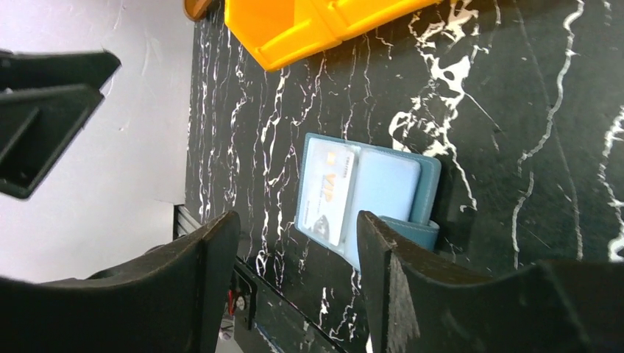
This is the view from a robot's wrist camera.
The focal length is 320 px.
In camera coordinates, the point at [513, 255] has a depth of 18 centimetres.
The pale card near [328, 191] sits 29 centimetres from the camera.
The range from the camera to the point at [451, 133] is 21 centimetres.
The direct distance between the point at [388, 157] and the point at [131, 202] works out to 65 centimetres.
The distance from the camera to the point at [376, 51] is 26 centimetres.
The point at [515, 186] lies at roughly 18 centimetres from the camera.
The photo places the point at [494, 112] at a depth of 19 centimetres.
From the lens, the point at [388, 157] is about 23 centimetres away.
